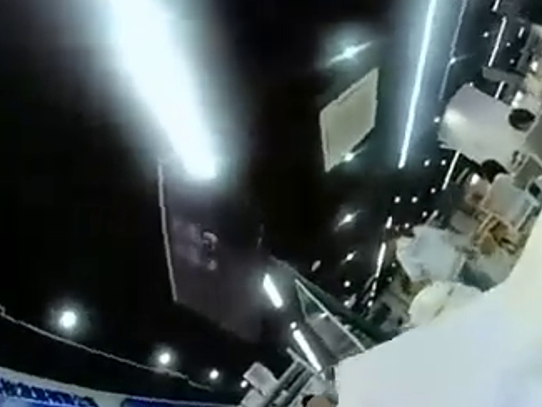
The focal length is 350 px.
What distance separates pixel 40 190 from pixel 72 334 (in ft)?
4.297

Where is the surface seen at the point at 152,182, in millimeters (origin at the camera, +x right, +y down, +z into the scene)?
(-872, -175, 2495)

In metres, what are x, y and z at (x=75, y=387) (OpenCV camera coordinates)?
(-1.665, 1.353, 2.252)

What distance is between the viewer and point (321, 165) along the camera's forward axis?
3.755 meters

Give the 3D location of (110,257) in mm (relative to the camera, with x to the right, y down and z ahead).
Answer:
(-1257, 363, 2521)

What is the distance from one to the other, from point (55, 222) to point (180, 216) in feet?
5.416

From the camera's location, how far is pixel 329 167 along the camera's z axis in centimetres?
368.7

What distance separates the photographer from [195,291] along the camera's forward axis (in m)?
1.108

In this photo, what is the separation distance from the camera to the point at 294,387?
4312 millimetres

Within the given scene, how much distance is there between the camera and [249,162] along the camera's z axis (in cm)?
305.8

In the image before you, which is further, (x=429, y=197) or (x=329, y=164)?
(x=429, y=197)

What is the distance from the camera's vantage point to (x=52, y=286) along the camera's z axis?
221.8 centimetres

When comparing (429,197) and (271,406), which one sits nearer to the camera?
(271,406)

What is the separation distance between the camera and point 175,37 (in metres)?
2.050

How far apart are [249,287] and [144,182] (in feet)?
5.791

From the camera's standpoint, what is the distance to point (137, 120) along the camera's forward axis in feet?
7.149

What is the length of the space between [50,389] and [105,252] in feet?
3.633

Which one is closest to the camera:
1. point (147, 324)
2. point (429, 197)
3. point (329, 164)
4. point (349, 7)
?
point (349, 7)

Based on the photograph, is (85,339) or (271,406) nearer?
(85,339)

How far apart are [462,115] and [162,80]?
4.960 metres

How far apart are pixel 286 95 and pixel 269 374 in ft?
11.617

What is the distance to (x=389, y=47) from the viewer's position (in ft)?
11.046

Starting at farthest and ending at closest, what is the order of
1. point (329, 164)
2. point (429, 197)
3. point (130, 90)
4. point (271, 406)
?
point (429, 197)
point (271, 406)
point (329, 164)
point (130, 90)
